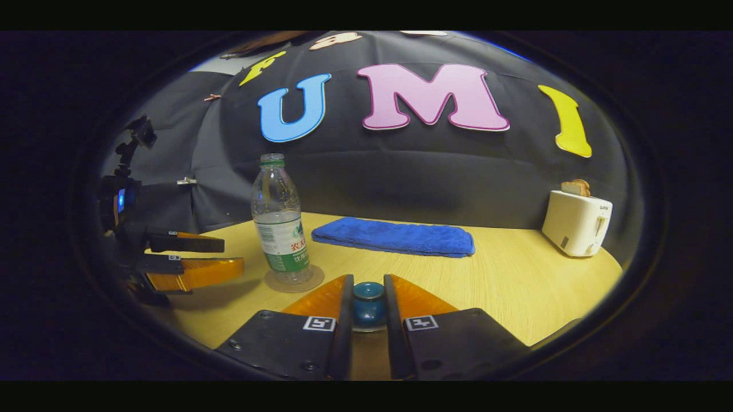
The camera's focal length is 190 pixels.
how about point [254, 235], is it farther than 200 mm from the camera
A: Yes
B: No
A
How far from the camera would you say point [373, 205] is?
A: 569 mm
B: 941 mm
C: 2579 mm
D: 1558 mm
A
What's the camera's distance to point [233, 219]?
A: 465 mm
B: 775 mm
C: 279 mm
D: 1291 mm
B
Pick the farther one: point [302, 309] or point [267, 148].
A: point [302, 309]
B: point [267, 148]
B
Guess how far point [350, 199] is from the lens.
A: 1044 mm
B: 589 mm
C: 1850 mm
B
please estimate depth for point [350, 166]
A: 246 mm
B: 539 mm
B
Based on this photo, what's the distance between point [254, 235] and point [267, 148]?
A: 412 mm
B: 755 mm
A
